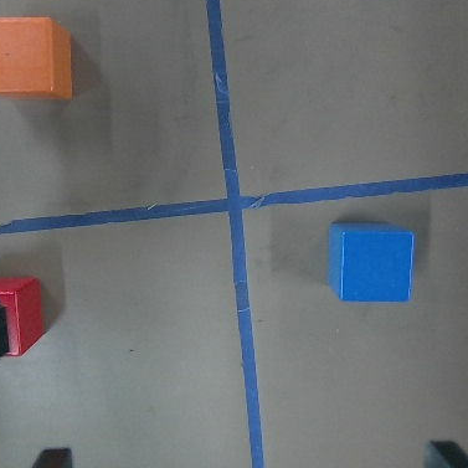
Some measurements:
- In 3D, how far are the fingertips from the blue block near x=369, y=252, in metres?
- About 0.261 metres
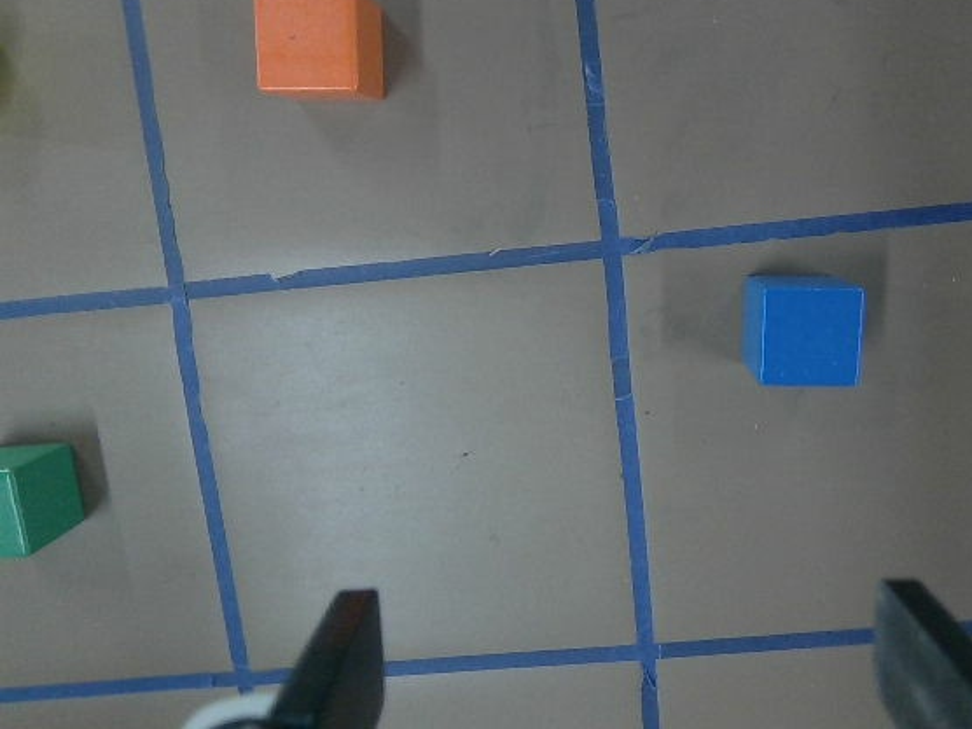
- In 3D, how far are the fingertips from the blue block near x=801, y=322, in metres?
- About 0.261 metres
